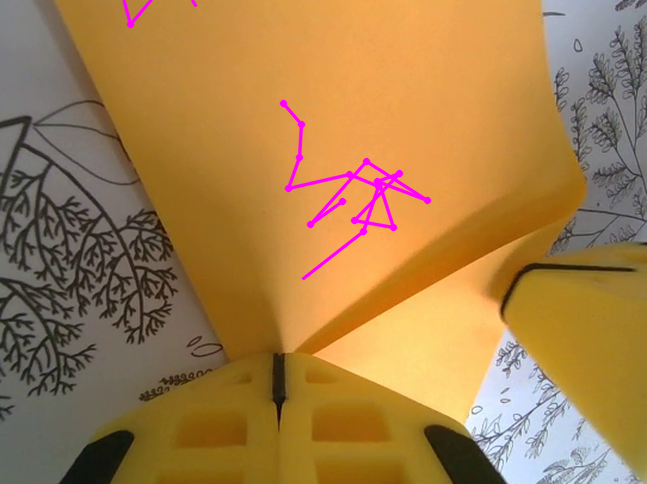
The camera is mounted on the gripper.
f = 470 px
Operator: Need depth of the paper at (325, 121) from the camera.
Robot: 8.3 centimeters
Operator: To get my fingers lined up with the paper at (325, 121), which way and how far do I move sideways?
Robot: 0.8 centimeters right
